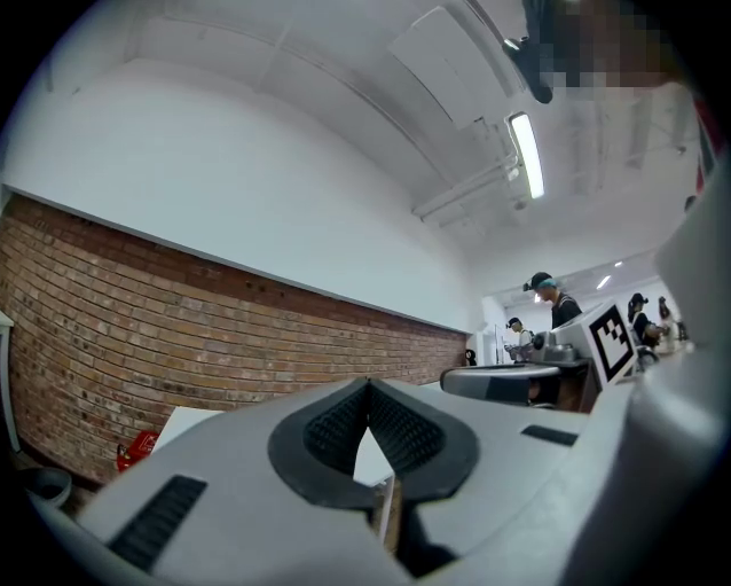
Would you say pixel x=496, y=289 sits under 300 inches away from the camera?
yes
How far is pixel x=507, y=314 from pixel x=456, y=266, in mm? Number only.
2786
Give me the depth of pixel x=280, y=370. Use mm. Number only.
863
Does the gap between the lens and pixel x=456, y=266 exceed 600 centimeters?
no
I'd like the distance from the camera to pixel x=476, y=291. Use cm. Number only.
295.2
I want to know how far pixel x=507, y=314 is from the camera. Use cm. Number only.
393.3
